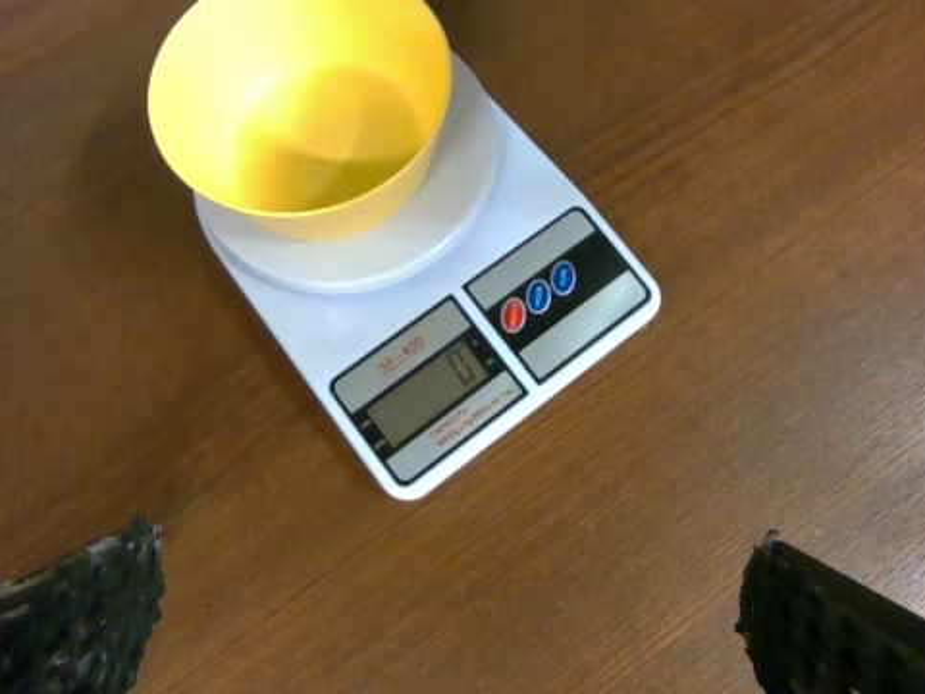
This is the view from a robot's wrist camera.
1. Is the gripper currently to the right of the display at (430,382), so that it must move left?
Yes.
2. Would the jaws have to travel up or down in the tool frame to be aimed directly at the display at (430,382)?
The gripper should go down.
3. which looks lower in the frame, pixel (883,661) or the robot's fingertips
Pixel (883,661) is lower in the frame.
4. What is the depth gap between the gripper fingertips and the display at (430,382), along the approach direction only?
Around 0.168 m forward.
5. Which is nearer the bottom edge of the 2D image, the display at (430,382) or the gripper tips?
The gripper tips are closer to the bottom edge than the display at (430,382).
